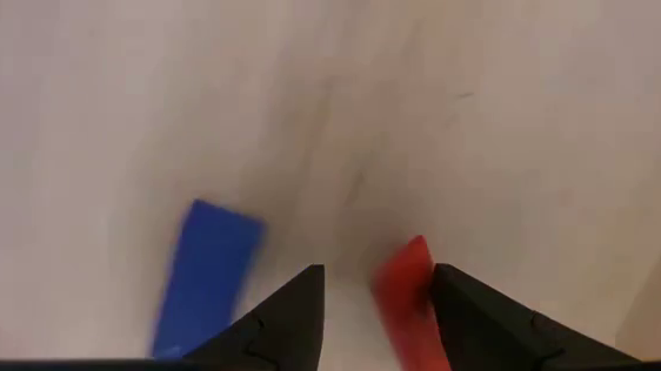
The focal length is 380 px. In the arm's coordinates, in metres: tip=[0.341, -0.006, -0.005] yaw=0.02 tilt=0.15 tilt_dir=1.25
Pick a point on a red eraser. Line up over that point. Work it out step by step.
Red eraser: pixel (411, 317)
Spot straight below the gripper: (385, 277)
Error right in the picture ≈ 0.007 m
Error up in the picture ≈ -0.011 m
Picture right, in the arm's axes = (cos(yaw), sin(yaw)) = (cos(0.02), sin(0.02)) = (1.000, 0.020)
Picture up, in the arm's axes = (-sin(yaw), cos(yaw)) = (-0.020, 1.000)
Move = error right × picture right + error up × picture up = 0.007 × (1.000, 0.020) + (-0.011) × (-0.020, 1.000) = (0.007, -0.011) m
Target = tip + move = (0.341, -0.006) + (0.007, -0.011) = (0.348, -0.017) m
Distance to move = √(0.007² + (-0.011)²) = 0.013 m
Already lined up (within 0.02 m)? 0.013 < 0.02, so yes
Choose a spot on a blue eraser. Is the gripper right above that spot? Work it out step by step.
Blue eraser: pixel (206, 277)
Spot straight below the gripper: (385, 277)
Error right in the picture ≈ -0.051 m
Error up in the picture ≈ 0.001 m
Picture right, in the arm's axes = (cos(yaw), sin(yaw)) = (cos(0.02), sin(0.02)) = (1.000, 0.020)
Picture up, in the arm's axes = (-sin(yaw), cos(yaw)) = (-0.020, 1.000)
Move = error right × picture right + error up × picture up = -0.051 × (1.000, 0.020) + 0.001 × (-0.020, 1.000) = (-0.051, 0.000) m
Target = tip + move = (0.341, -0.006) + (-0.051, 0.000) = (0.290, -0.006) m
Distance to move = √((-0.051)² + 0.000²) = 0.051 m
Lined up (within 0.02 m)? 0.051 ≥ 0.02, so no
